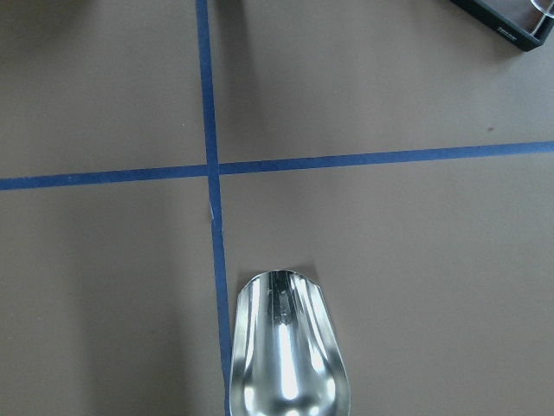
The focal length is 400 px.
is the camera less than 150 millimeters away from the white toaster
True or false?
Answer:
can't see any white toaster
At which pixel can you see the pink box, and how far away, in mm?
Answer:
no pink box in this image
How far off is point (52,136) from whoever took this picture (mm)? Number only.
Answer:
345
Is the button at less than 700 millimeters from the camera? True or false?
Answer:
not visible
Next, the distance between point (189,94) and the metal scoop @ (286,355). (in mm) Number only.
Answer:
241
